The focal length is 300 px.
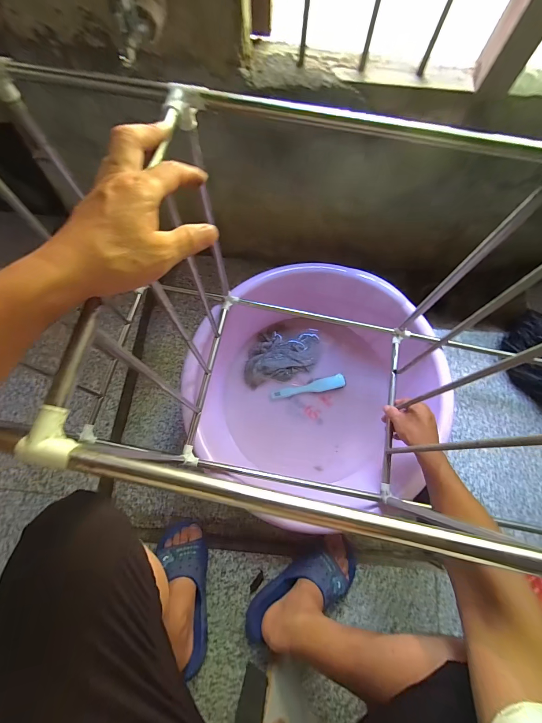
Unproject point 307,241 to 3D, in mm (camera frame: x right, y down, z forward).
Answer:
(103, -336, 855)

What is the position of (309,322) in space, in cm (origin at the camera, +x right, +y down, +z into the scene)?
(11.3, -11.5, 90.1)

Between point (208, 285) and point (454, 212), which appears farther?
point (208, 285)

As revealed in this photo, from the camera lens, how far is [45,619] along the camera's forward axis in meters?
0.248

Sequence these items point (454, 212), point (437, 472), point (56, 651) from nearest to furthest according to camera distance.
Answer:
1. point (56, 651)
2. point (437, 472)
3. point (454, 212)

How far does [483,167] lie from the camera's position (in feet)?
2.103

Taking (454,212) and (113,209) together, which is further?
(454,212)

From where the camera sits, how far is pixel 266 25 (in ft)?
1.722

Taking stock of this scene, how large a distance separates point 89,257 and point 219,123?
1.923 ft

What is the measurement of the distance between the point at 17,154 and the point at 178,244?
84.3 centimetres

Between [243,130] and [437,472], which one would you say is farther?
[243,130]

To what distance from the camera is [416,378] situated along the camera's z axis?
0.716m

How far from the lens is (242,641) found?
614 millimetres

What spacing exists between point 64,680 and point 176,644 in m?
0.324

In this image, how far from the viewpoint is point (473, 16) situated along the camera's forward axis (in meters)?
0.495

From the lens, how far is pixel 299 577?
23.60 inches

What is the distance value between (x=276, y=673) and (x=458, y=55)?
1.109 metres

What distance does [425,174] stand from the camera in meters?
0.689

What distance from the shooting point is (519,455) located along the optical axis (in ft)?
2.380

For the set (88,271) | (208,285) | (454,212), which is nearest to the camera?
(88,271)

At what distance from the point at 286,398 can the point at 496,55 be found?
2.451 ft

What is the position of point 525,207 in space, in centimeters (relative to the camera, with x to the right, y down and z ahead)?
(28.2, -17.0, 33.7)

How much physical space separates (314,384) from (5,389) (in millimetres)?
821
